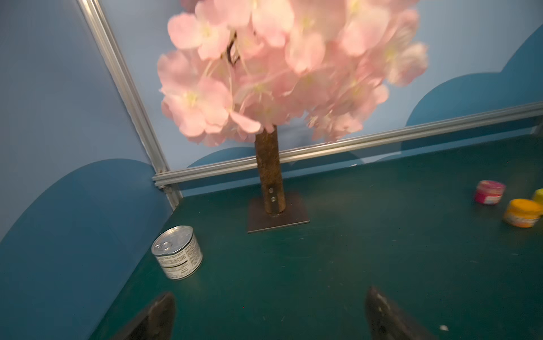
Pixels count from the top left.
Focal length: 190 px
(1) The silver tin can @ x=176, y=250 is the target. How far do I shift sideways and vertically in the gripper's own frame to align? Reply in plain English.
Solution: Aligning the claw with the silver tin can @ x=176, y=250 in the gripper frame takes 0.154 m left and 0.150 m down.
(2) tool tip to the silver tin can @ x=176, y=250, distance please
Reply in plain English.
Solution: Distance from the claw tips to the silver tin can @ x=176, y=250 is estimated at 0.280 m.
